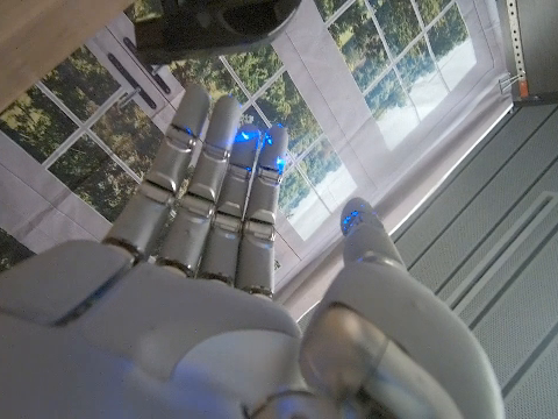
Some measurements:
[INFO] camera-to-surface at column 59, row 35 distance: 0.422 metres.
[INFO] the surface at column 498, row 218 depth value: 1.480 metres.
[INFO] range to the surface at column 34, row 20: 0.351 metres.
[INFO] measured distance the surface at column 379, row 143 to the surface at column 552, row 269: 1.036 metres.
[INFO] the surface at column 538, row 221 camera distance: 1.375 metres.
[INFO] the surface at column 552, row 269 distance from lens: 1.212 metres.
